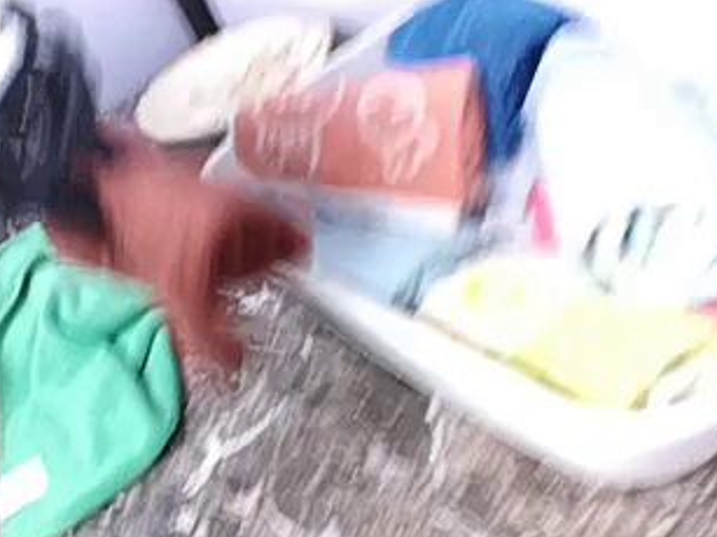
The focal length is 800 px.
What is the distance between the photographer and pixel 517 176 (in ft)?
1.368

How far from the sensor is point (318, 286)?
36.8 cm

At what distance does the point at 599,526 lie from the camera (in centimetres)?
31.9

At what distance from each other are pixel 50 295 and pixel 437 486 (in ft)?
0.957

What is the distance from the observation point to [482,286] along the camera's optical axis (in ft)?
1.180

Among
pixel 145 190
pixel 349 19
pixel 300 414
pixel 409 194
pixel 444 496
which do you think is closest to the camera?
pixel 145 190

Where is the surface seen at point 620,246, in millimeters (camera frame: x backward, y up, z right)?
(-294, 9, 100)

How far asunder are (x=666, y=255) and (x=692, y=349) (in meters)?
0.037

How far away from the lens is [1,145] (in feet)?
0.759

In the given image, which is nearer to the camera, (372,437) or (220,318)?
(220,318)

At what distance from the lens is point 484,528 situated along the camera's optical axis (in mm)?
336

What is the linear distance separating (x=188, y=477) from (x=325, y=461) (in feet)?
0.257

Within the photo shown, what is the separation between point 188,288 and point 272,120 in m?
0.139

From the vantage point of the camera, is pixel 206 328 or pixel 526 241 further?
pixel 526 241

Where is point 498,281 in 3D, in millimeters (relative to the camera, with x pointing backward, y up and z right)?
(-361, -6, 64)

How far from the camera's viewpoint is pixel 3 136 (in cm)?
23.0

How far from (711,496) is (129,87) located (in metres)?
0.766

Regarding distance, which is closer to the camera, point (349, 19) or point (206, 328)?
point (206, 328)

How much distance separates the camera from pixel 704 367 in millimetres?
290

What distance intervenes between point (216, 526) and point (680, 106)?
0.974 ft

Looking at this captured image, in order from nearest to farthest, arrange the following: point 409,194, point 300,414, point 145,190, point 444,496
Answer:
point 145,190, point 444,496, point 409,194, point 300,414

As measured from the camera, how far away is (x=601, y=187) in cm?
29.0

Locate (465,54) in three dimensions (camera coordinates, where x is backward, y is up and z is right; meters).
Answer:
(-0.419, 0.114, 0.059)
